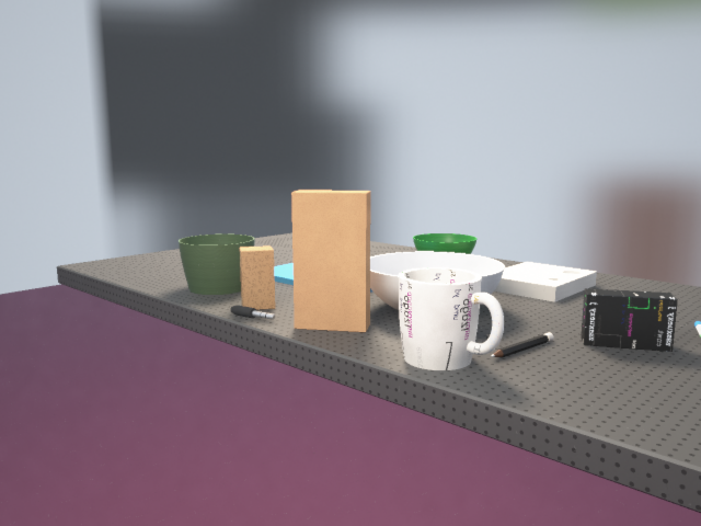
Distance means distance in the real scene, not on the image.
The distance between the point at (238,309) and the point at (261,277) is 4.9 cm.
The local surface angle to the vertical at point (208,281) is 12°.
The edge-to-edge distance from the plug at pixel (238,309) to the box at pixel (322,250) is 2.9 cm.
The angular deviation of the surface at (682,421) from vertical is 90°.
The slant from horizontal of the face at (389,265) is 69°.
